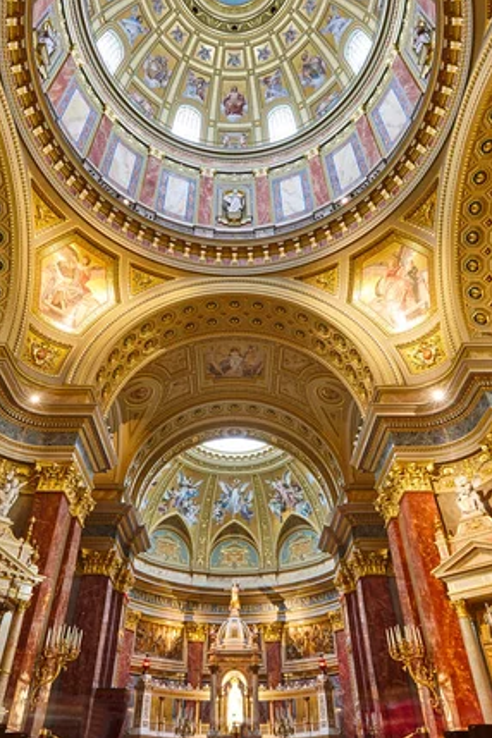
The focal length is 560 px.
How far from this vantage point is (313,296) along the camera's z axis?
1692cm

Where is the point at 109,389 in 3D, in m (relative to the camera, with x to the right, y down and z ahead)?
(-4.00, 0.59, 16.34)

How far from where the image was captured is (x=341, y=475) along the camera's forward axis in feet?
64.7

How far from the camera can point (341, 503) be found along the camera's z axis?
19.4 metres

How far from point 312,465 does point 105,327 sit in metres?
9.89

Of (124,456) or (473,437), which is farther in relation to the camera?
(124,456)

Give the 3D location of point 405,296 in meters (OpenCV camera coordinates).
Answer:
(4.49, -2.05, 15.96)

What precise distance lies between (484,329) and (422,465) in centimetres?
366

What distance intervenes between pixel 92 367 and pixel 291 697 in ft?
65.0

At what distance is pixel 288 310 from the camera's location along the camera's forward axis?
56.8 feet

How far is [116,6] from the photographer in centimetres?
1869

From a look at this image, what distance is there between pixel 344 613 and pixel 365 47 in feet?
62.1

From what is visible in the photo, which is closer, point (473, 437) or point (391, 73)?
point (473, 437)

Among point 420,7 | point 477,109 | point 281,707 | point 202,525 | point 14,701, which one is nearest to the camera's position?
point 14,701

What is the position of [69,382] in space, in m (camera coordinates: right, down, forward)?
(-4.64, 0.35, 14.71)

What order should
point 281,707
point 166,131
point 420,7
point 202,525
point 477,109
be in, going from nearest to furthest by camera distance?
1. point 477,109
2. point 420,7
3. point 166,131
4. point 281,707
5. point 202,525

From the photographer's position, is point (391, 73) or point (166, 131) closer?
point (391, 73)

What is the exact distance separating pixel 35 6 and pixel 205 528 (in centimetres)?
2608

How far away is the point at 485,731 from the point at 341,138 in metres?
16.7

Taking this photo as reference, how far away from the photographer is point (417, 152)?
48.1 feet

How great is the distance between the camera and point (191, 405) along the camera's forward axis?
2095 centimetres

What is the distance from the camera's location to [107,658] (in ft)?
55.9

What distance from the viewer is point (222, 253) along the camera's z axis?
57.5 ft
